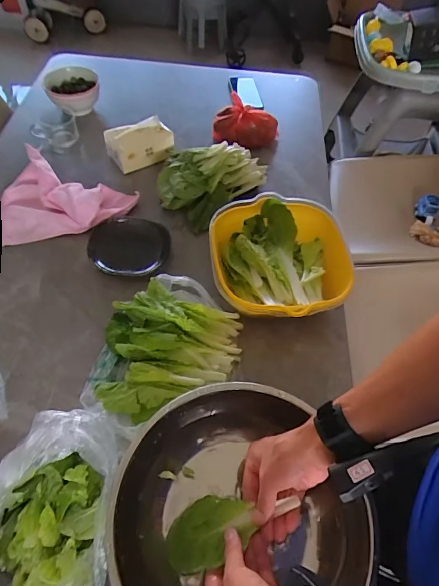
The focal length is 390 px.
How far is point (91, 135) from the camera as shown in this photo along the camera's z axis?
1.005 meters

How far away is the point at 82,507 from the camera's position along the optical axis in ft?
1.582

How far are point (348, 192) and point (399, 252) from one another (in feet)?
1.177

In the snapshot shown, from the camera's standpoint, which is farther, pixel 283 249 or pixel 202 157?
pixel 202 157

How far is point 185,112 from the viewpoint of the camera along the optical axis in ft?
3.444

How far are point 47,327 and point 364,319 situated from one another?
0.792 meters

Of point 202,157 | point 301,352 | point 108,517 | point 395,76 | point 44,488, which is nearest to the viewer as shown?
point 108,517

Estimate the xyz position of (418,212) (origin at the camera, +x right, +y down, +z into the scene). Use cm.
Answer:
(66.6, -27.0, 129.3)

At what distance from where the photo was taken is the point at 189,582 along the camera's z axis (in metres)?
0.453

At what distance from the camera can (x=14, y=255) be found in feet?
2.368

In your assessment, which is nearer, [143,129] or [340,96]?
[143,129]

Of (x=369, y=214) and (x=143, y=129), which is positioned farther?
(x=369, y=214)

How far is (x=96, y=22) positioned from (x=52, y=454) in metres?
2.603

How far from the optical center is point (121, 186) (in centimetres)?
85.8

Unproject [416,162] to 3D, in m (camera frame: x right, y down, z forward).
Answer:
(0.684, -0.453, 1.338)

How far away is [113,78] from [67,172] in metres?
0.334

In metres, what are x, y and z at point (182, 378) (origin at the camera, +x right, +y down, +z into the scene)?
(-0.055, 0.128, 0.577)

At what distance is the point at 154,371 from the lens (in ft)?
1.892

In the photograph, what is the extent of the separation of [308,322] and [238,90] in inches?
32.22

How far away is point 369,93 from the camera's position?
1.801m

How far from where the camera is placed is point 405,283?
1.073 m

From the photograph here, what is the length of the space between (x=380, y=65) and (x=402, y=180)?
15.12 inches

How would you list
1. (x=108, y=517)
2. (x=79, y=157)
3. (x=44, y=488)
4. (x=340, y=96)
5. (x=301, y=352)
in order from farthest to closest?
(x=340, y=96)
(x=79, y=157)
(x=301, y=352)
(x=44, y=488)
(x=108, y=517)
